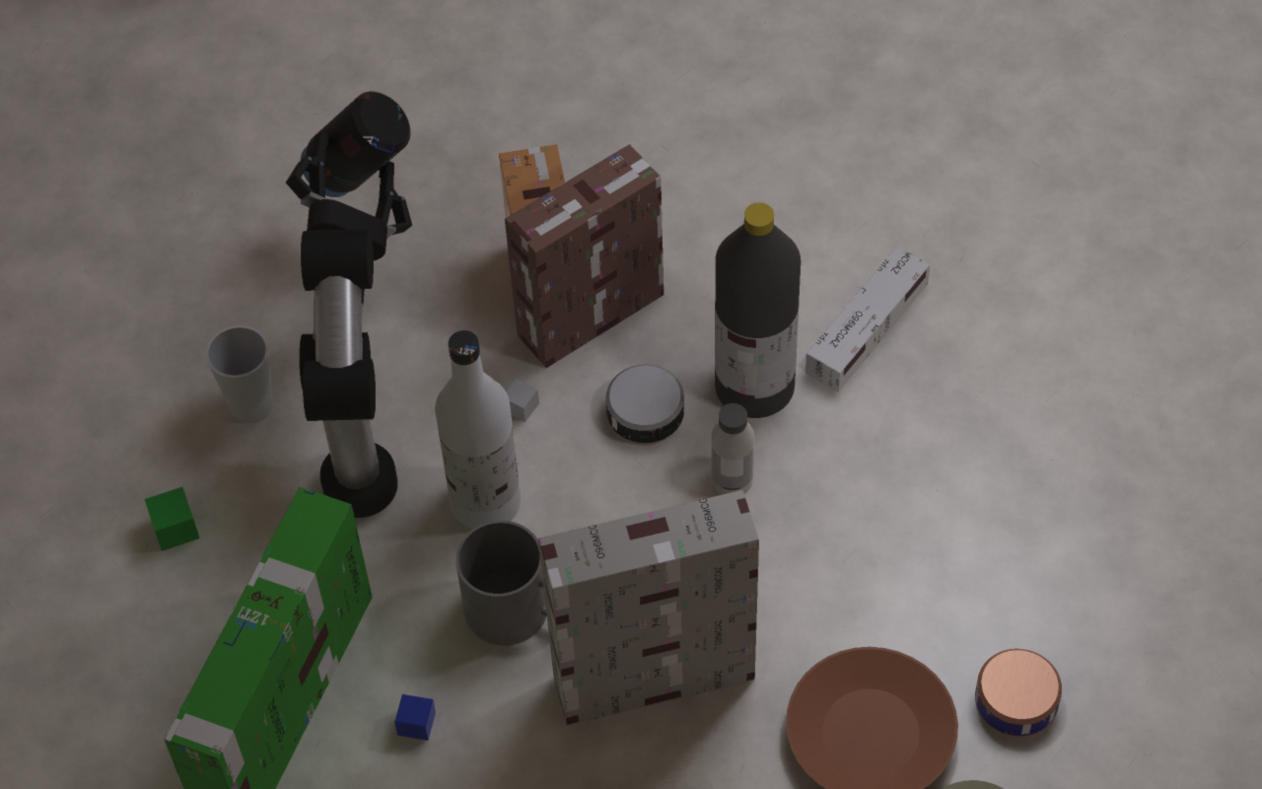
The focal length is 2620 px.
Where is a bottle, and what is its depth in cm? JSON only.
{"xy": [756, 315], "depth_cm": 269.4}
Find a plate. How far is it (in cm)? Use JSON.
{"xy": [872, 721], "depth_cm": 265.4}
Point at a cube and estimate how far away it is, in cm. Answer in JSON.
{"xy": [523, 399], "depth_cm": 284.6}
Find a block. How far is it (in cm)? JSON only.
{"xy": [415, 717], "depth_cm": 263.8}
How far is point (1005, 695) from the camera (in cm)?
263.1
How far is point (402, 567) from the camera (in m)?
2.769
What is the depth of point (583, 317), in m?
2.873
